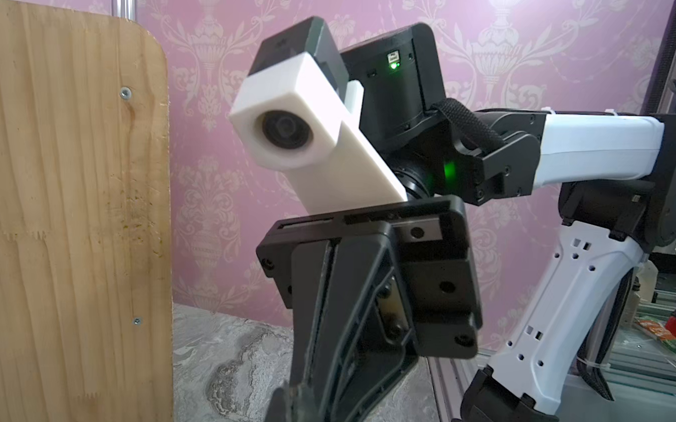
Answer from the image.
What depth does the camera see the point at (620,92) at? Looks like 63.3 cm.
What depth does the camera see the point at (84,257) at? Looks like 29.1 cm.
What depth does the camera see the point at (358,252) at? Looks like 14.3 cm.
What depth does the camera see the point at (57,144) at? Looks like 26.1 cm.
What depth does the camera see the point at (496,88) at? Looks like 65.1 cm.
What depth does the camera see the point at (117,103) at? Looks like 27.6 cm.
